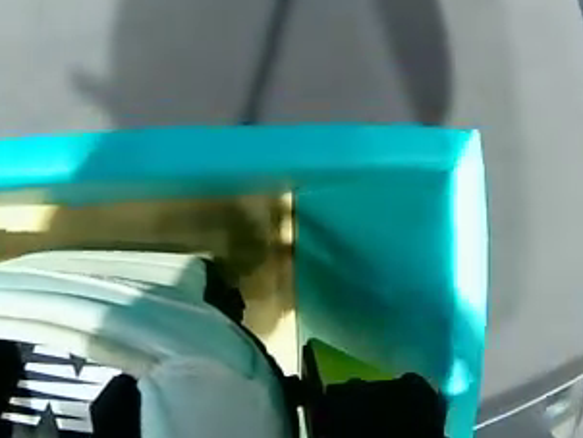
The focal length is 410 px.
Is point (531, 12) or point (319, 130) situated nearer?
point (319, 130)

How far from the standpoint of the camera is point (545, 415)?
0.861ft

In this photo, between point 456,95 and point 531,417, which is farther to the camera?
point 531,417

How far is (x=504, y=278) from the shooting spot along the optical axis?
0.242m

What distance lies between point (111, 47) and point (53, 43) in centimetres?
3.5

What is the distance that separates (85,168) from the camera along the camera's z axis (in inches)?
2.19

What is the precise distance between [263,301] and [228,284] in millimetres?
20

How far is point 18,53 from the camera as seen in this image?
0.172 m

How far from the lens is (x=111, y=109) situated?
0.610ft

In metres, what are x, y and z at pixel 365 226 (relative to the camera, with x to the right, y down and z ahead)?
(0.021, 0.002, 0.113)

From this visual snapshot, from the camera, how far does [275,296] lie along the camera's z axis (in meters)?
0.203

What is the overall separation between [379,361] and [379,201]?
4.4 centimetres

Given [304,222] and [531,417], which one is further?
[531,417]

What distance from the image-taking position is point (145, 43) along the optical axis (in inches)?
7.40

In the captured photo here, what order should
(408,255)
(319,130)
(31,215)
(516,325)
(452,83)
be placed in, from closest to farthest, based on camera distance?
(319,130) < (408,255) < (31,215) < (452,83) < (516,325)

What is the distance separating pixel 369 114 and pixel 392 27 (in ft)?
0.191

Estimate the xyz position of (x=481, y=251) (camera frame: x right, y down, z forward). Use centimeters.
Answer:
(3.6, 0.7, 7.3)

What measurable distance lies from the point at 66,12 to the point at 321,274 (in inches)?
7.46

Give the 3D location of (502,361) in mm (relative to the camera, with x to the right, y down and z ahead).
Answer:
(147, 102, 246)

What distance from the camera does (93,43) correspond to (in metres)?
0.182

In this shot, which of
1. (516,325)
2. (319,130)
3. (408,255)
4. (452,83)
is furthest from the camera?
(516,325)

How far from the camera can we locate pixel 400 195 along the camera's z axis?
0.092m

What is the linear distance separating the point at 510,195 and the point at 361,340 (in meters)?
0.177
